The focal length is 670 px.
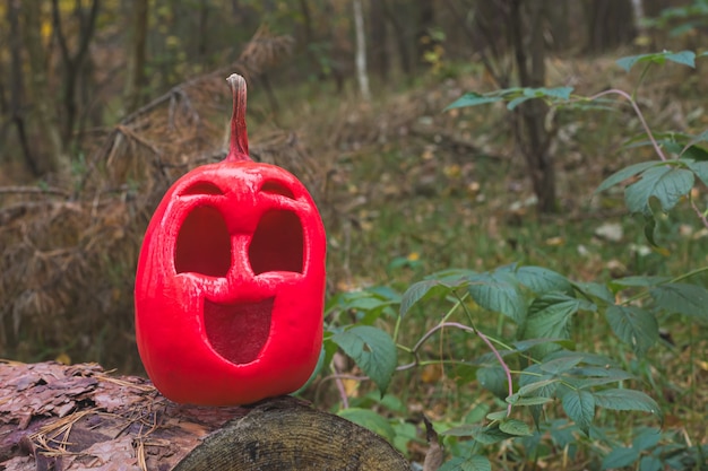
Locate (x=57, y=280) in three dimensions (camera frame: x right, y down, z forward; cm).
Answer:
(-114, 17, 260)

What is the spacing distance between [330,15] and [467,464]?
12959 mm

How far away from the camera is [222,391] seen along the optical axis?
1.19 m

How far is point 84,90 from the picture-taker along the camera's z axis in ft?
27.1

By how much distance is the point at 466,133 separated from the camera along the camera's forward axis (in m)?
6.27

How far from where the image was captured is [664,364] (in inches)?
96.0

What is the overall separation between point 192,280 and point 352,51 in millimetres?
13614

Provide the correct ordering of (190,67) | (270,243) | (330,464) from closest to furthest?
(330,464) → (270,243) → (190,67)

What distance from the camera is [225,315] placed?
140 centimetres

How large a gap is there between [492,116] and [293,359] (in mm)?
5446

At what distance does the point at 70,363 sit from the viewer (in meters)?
2.84

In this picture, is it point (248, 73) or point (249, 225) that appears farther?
point (248, 73)

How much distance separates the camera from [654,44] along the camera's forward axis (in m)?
7.19

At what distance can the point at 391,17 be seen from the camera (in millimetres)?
9758

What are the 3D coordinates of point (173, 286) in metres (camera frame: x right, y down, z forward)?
(-0.32, 0.09, 1.19)

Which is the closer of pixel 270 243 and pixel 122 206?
pixel 270 243

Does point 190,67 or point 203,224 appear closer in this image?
point 203,224

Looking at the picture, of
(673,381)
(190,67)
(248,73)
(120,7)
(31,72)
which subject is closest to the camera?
(673,381)

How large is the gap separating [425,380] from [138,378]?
4.45 feet

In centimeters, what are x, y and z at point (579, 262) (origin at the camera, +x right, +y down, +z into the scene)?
(115, 14, 345)

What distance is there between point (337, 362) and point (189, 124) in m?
1.19

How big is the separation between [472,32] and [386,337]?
3.16m

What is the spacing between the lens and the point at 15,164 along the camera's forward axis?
9000 millimetres
